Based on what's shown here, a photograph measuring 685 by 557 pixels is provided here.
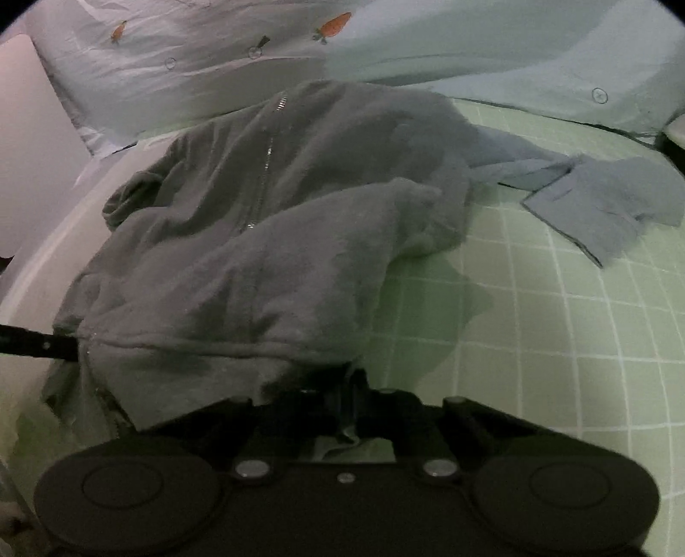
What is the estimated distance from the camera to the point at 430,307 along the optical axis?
7.50 inches

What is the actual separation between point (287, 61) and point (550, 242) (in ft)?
1.58

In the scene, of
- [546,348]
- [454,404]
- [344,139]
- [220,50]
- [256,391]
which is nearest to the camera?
[454,404]

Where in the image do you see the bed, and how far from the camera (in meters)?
[557,343], 0.157 meters

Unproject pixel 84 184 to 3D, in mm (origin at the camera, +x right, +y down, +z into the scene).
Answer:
(-624, -236, 559)

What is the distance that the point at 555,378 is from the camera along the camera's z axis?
0.469ft

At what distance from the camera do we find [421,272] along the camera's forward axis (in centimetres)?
21.0

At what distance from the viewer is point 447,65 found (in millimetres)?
408

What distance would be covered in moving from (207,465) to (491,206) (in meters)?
0.27

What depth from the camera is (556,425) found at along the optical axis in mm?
125

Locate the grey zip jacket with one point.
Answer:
[265,240]

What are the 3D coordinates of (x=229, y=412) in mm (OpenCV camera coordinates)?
(-31, 36, 77)

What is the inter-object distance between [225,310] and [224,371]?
0.03 meters

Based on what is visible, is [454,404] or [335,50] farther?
[335,50]

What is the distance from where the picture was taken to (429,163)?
25.1 centimetres

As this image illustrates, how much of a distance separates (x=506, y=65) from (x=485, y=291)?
16.94 inches

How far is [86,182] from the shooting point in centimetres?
56.6

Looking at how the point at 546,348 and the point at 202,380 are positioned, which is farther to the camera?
the point at 546,348

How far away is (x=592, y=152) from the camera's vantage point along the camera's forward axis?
32.0 centimetres
